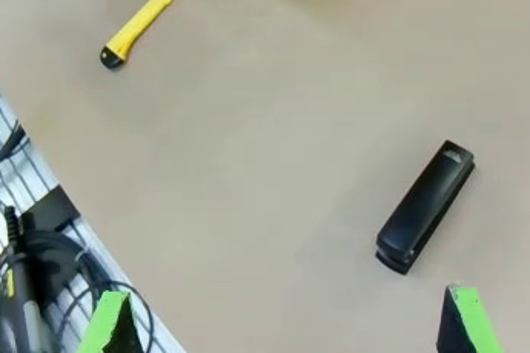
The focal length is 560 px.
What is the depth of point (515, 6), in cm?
51.4
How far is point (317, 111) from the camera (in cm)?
57.0
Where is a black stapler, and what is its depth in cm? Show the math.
Location: (426, 206)
Opposite edges: (386, 264), (460, 147)
Apparent span = √((460 − 386)² + (264 − 147)²) = 138 px
True span ≈ 11.5 cm
Depth = focal length × true span ÷ apparent span = 560 × 11.5 ÷ 138 = 46.7 cm
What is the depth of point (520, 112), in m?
0.478
